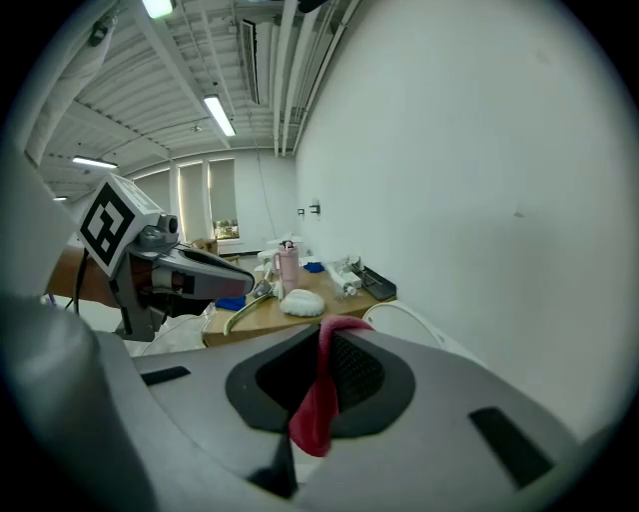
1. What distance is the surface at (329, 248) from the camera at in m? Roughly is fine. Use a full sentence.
From the lens, the surface at (329, 248) is about 1.6 meters away.
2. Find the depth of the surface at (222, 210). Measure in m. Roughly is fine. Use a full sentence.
In camera coordinates, the surface at (222, 210) has a depth of 3.6 meters.
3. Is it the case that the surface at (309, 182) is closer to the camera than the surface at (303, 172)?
Yes
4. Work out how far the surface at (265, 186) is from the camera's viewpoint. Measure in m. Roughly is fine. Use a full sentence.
The surface at (265, 186) sits 3.7 meters from the camera.
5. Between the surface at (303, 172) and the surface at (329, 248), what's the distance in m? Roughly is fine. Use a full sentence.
The Euclidean distance from the surface at (303, 172) to the surface at (329, 248) measures 2.0 meters.
